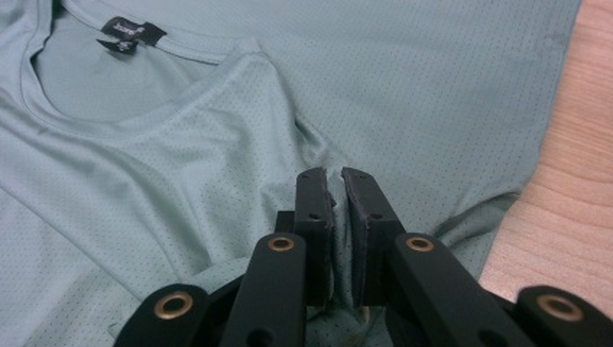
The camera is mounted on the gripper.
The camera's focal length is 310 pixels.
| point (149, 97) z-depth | 18.4 cm. |
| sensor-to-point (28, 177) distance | 17.3 cm. |
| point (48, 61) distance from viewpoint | 21.7 cm. |
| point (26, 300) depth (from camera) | 13.0 cm. |
